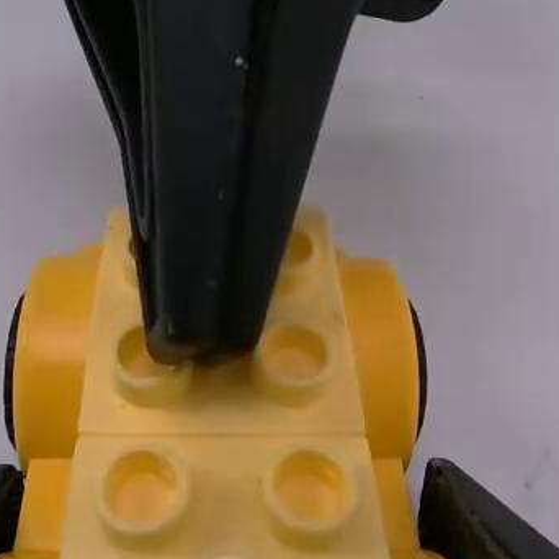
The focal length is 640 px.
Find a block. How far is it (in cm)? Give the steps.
Position in the image: (226, 543)
Opposite edges: (62, 543), (384, 543)
Apparent size = 384 - 62 = 322 px
True size ≈ 3.3 cm
Depth = focal length × true size / apparent size = 640 × 3.3 / 322 = 6.6 cm
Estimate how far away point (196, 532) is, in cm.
6.7
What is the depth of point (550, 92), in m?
0.182
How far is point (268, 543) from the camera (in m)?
0.067
